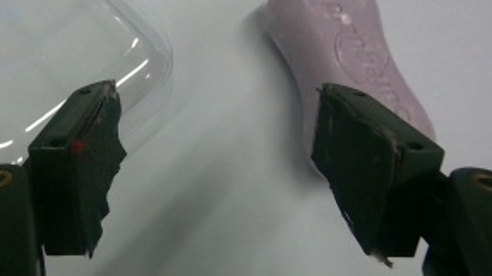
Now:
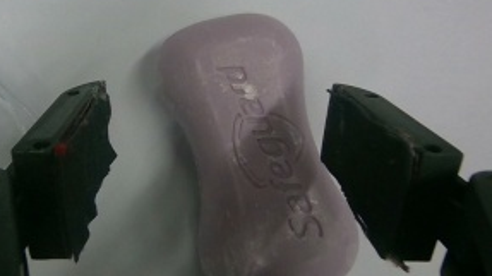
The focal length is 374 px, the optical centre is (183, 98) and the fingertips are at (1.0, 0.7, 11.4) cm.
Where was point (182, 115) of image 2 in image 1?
[290, 41]
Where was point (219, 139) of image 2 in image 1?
[323, 49]
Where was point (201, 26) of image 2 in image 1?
out of view
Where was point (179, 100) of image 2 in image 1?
[288, 28]
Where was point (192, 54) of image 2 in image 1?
out of view
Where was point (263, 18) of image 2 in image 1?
out of view
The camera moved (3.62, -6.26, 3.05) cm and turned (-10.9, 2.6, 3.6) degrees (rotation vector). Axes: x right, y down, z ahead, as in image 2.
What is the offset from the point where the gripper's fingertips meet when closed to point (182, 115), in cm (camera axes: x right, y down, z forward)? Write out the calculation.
Match in image 1: (290, 41)
Lens distortion: small
Without the rotation = (290, 41) rotated by (10.9, -2.6, -3.6) degrees = (271, -40)
Shift in y = -40 - 115 = -155 px
Pixels from centre = -40 - 98 = -138 px
Depth = (focal length * move down - pixels from centre * move ahead) / shift = (374 * (-6.26) - (-138) * 3.05) / (-155) = (-2341.24 - (-420.9)) / (-155) = -1920.34 / (-155) = 12.4 cm
Right of the camera = (x - centre x) * depth / focal length = (182 - 183) * 12.4 / 374 = 0.0 cm
Down from the camera = (y - centre y) * depth / focal length = (115 - 98) * 12.4 / 374 = 0.6 cm
Offset = (right, down, depth) - fingertips = (0.0, 0.6, 12.4) - (1.0, 0.7, 11.4) = (-1.0, -0.1, 1.0) cm
Would closing now pinch that exact spot? maybe
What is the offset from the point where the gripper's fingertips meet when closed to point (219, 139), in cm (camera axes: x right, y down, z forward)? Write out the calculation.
Match in image 1: (323, 49)
Lens distortion: small
Without the rotation = (323, 49) rotated by (10.9, -2.6, -3.6) degrees = (304, -33)
Shift in y = -33 - 139 = -172 px
Pixels from centre = -33 - 98 = -131 px
Depth = (focal length * move down - pixels from centre * move ahead) / shift = (374 * (-6.26) - (-131) * 3.05) / (-172) = (-2341.24 - (-399.55)) / (-172) = -1941.69 / (-172) = 11.3 cm
Right of the camera = (x - centre x) * depth / focal length = (219 - 183) * 11.3 / 374 = 1.1 cm
Down from the camera = (y - centre y) * depth / focal length = (139 - 98) * 11.3 / 374 = 1.2 cm
Offset = (right, down, depth) - fingertips = (1.1, 1.2, 11.3) - (1.0, 0.7, 11.4) = (0.1, 0.5, -0.1) cm
Would closing now pinch that exact spot? yes
